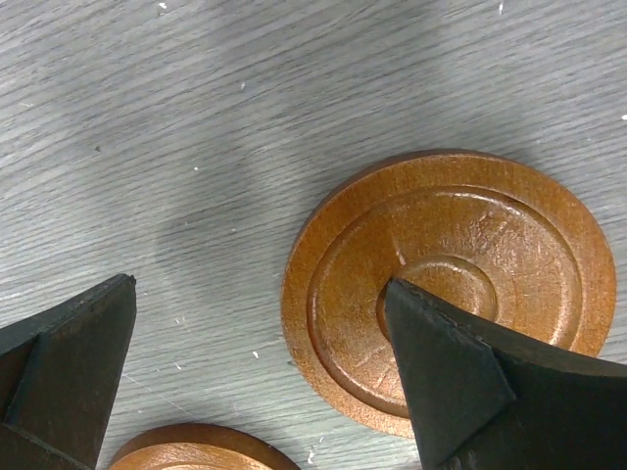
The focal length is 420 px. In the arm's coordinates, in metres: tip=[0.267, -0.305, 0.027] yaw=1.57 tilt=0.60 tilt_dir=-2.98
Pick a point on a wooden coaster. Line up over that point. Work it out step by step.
Wooden coaster: pixel (449, 219)
Spot straight below the gripper: (263, 276)
Offset right in the picture ≈ 0.062 m
Offset up in the picture ≈ 0.027 m
Picture right, in the arm's axes = (cos(yaw), sin(yaw)) = (cos(1.57), sin(1.57)) = (0.001, 1.000)
Picture up, in the arm's axes = (-sin(yaw), cos(yaw)) = (-1.000, 0.001)
Move = offset right * picture right + offset up * picture up = 0.062 * (0.001, 1.000) + 0.027 * (-1.000, 0.001) = (-0.027, 0.062) m
Goal = tip + move = (0.267, -0.305) + (-0.027, 0.062) = (0.240, -0.243) m
Distance to move = sqrt((-0.027)^2 + 0.062^2) = 0.068 m
Already lined up (within 0.02 m)? 0.068 >= 0.02, so no
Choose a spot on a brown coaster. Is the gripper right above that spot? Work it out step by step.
Brown coaster: pixel (181, 446)
Spot straight below the gripper: (263, 276)
Offset right in the picture ≈ -0.035 m
Offset up in the picture ≈ -0.078 m
Picture right, in the arm's axes = (cos(yaw), sin(yaw)) = (cos(1.57), sin(1.57)) = (0.001, 1.000)
Picture up, in the arm's axes = (-sin(yaw), cos(yaw)) = (-1.000, 0.001)
Move = offset right * picture right + offset up * picture up = -0.035 * (0.001, 1.000) + (-0.078) * (-1.000, 0.001) = (0.078, -0.035) m
Goal = tip + move = (0.267, -0.305) + (0.078, -0.035) = (0.345, -0.340) m
Distance to move = sqrt(0.078^2 + (-0.035)^2) = 0.085 m
Lined up (within 0.02 m)? 0.085 >= 0.02, so no
